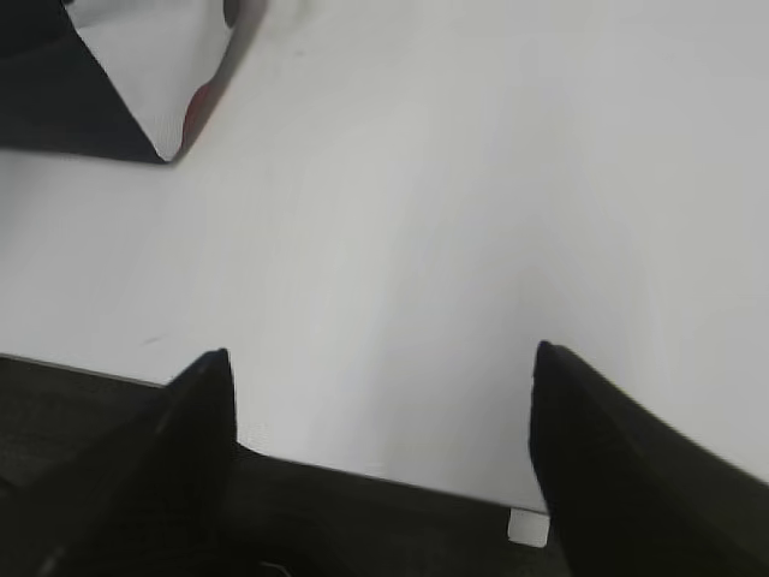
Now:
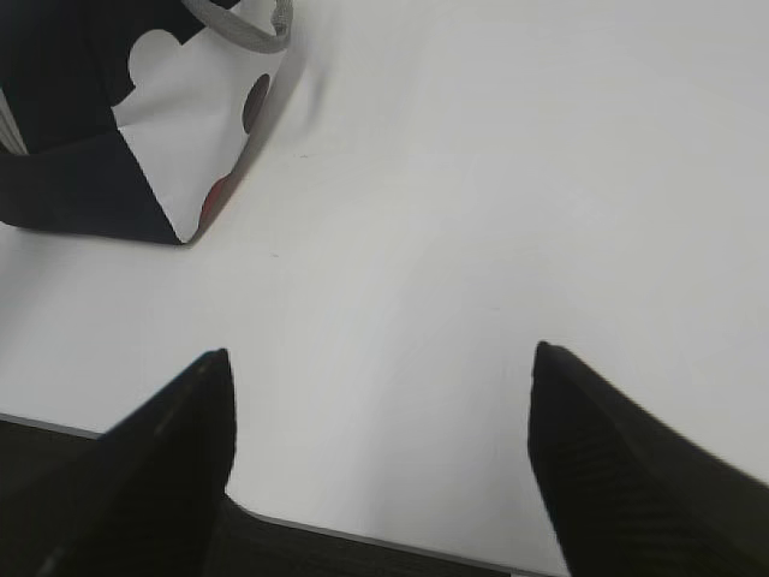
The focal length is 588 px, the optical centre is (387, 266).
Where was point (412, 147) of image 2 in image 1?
[421, 41]
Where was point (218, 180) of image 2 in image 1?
[199, 88]
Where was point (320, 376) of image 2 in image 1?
[323, 310]
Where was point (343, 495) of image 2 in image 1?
[351, 435]
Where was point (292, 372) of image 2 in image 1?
[294, 305]
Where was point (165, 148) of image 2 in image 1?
[134, 53]
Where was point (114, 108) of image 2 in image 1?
[69, 7]
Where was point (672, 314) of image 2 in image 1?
[707, 237]
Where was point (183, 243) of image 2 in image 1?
[166, 162]
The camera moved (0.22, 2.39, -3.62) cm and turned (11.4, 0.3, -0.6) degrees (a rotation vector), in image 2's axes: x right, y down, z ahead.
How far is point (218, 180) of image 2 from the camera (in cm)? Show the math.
In image 1: (199, 88)
Lens distortion: small
Corrected for the turn = (199, 88) rotated by (-11.4, -0.3, 0.6) degrees = (204, 208)
Shift in y = 208 - 180 = 28 px
Pixels from centre = 208 - 266 = -58 px
Depth = (focal length × move down - pixels from centre × move ahead) / shift = (588 × 2.39 - (-58) × (-3.62)) / 28 = (1405.32 - 209.96) / 28 = 1195.36 / 28 = 42.7 cm
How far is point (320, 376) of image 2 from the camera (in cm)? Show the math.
In image 1: (323, 310)
Lens distortion: small
Corrected for the turn = (323, 310) rotated by (-11.4, -0.3, 0.6) degrees = (316, 430)
Shift in y = 430 - 376 = 54 px
Pixels from centre = 430 - 266 = 164 px
Depth = (focal length × move down - pixels from centre × move ahead) / shift = (588 × 2.39 - 164 × (-3.62)) / 54 = (1405.32 - (-593.68)) / 54 = 1999 / 54 = 37.0 cm
